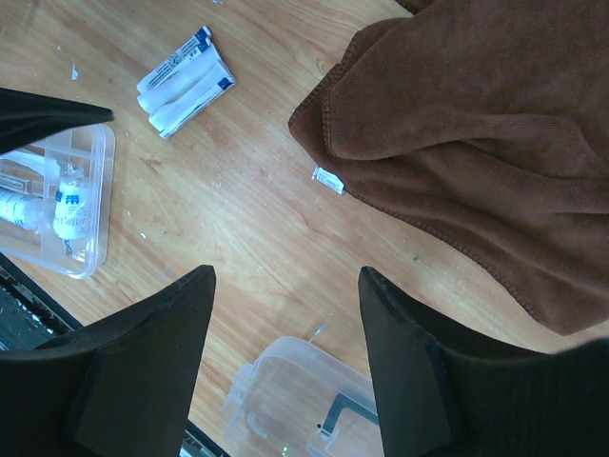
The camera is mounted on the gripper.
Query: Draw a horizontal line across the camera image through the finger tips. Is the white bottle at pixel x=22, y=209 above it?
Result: yes
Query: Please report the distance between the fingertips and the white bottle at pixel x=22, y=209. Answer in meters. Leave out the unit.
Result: 0.340
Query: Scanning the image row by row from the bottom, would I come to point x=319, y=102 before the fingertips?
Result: no
